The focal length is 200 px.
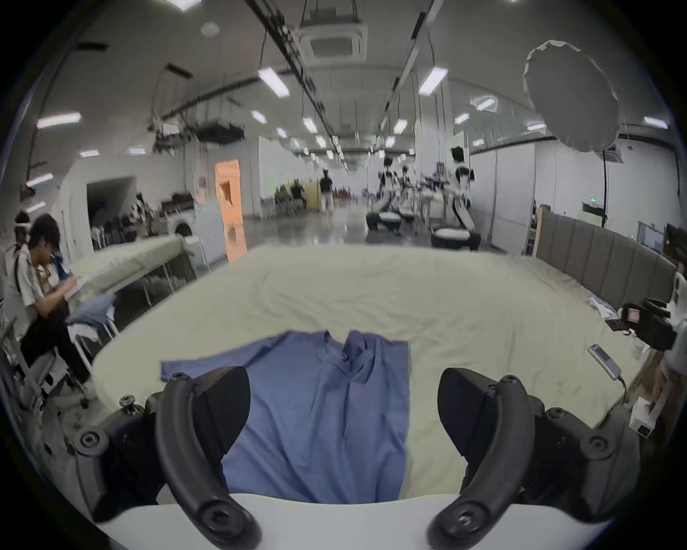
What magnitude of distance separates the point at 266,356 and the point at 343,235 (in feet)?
12.34

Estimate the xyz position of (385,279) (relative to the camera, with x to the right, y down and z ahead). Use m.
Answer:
(0.150, 0.014, 0.713)

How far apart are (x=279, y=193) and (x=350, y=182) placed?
3.09 metres

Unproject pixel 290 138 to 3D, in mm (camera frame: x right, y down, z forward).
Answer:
(-2197, -5687, 7010)

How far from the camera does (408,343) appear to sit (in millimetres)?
398

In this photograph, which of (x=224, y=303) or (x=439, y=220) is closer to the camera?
(x=224, y=303)

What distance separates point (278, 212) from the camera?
6.78 metres

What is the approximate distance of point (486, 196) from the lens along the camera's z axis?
120.57 inches

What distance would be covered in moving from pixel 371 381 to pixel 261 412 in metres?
0.18

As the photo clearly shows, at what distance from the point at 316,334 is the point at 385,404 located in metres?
0.21

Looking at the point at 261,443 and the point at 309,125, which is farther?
the point at 309,125

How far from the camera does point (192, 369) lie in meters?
0.29

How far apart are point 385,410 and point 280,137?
937.7cm

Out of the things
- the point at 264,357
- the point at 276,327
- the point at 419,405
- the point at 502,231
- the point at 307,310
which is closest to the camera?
the point at 419,405

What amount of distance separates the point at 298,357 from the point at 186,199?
2.80m

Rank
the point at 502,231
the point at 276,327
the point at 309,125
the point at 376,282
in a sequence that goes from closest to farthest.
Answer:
the point at 276,327
the point at 376,282
the point at 502,231
the point at 309,125

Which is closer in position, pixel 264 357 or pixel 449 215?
pixel 264 357

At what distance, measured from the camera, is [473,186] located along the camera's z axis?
348.6 cm

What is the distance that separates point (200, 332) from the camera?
1.358 feet

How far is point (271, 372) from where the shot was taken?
0.32m

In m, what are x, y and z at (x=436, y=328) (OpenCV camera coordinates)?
(0.221, 0.126, 0.442)

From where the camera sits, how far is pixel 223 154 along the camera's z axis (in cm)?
591.3

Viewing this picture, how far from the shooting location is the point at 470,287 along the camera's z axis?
649mm
